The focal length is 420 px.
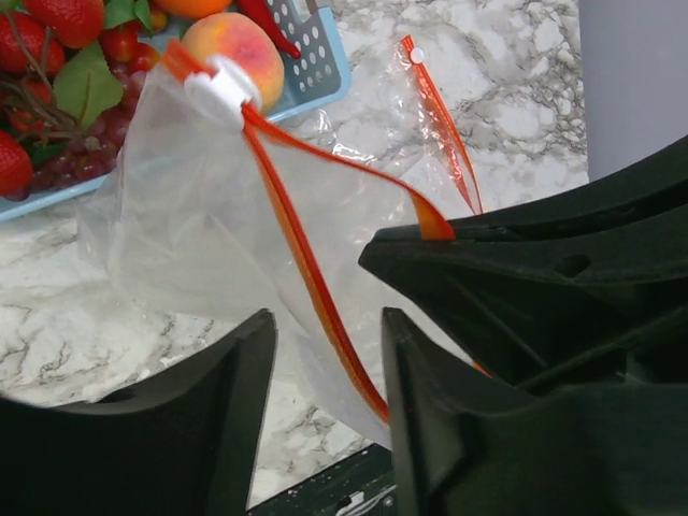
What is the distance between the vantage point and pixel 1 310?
30.6cm

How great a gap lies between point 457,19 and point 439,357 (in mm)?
499

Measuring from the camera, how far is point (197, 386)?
0.258 ft

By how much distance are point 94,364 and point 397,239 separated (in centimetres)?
29.9

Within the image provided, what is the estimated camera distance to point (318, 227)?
421 mm

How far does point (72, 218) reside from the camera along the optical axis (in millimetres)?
321

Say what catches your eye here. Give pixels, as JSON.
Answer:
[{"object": "zipper", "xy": [312, 269]}]

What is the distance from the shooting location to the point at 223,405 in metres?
0.090

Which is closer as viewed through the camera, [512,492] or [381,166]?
[512,492]

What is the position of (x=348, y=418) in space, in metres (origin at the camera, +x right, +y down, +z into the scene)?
(0.001, 0.169, 0.460)

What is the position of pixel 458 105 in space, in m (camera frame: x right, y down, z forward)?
(0.130, -0.185, 0.493)

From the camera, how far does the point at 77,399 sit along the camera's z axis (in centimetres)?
33.6

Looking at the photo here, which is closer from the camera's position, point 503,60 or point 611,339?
point 611,339

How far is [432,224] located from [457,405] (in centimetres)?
9.7

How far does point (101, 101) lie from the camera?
265mm

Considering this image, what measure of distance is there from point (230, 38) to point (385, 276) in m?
0.229

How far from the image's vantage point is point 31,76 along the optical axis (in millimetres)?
243

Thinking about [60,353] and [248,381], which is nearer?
[248,381]
